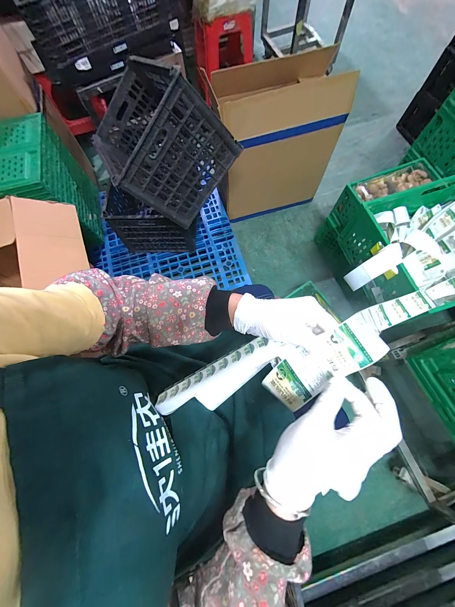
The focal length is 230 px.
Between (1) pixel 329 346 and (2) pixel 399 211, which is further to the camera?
(2) pixel 399 211

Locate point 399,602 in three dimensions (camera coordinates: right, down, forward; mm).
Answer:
(616, 1070, 829)

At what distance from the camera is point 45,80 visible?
133.1cm

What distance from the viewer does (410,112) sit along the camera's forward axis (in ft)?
4.955

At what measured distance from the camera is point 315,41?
6.057 feet

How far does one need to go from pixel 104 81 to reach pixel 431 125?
151.6 cm

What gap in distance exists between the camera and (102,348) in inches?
13.59

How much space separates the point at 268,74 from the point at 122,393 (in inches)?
53.36

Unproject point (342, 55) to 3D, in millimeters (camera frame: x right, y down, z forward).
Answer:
(887, -1912, 1783)

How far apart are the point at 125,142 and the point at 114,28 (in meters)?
0.415

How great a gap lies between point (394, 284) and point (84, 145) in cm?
204.1

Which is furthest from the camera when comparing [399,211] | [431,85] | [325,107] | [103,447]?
[431,85]

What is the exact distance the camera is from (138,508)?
21.7 cm

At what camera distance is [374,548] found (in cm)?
91.3

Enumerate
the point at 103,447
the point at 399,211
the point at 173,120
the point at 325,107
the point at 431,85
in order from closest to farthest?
the point at 103,447, the point at 173,120, the point at 399,211, the point at 325,107, the point at 431,85

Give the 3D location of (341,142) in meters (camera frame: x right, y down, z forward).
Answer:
(0.811, -1.146, 1.646)

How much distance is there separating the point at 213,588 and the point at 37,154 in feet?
4.482

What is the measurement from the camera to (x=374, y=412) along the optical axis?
230 mm

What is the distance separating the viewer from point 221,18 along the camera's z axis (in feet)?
4.552

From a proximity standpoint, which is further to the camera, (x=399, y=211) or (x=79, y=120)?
(x=79, y=120)

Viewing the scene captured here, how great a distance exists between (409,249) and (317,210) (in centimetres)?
84.3

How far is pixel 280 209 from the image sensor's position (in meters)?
1.508

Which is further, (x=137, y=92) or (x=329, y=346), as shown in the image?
(x=137, y=92)
